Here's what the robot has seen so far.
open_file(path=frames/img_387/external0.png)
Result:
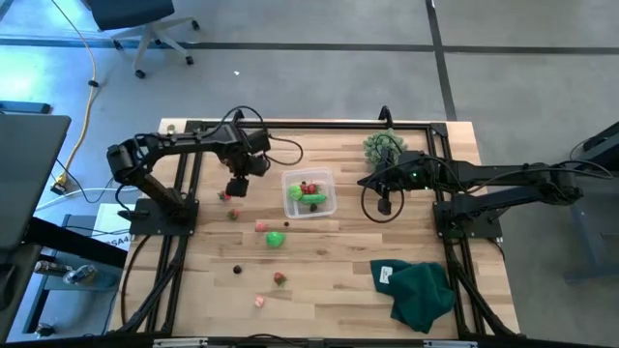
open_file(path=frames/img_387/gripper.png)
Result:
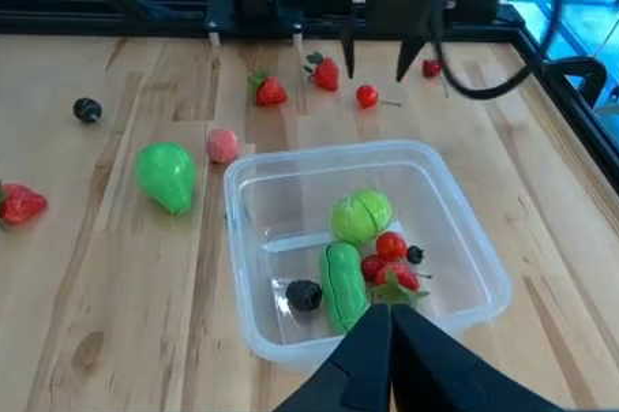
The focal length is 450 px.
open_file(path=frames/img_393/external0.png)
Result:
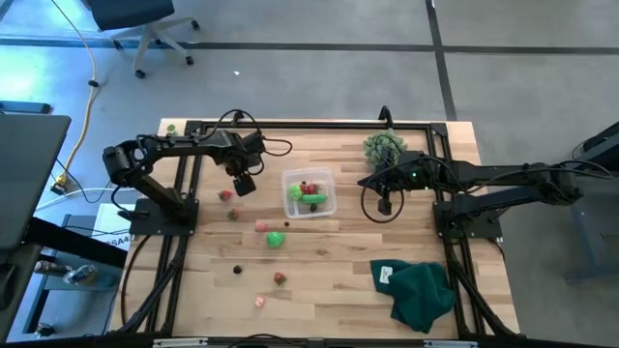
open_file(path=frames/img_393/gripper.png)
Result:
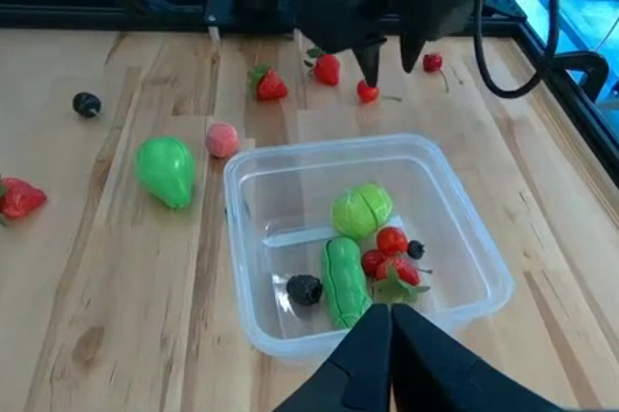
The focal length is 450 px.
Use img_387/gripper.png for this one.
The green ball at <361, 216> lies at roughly 357mm from the camera.
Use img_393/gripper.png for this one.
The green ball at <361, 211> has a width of 53mm.
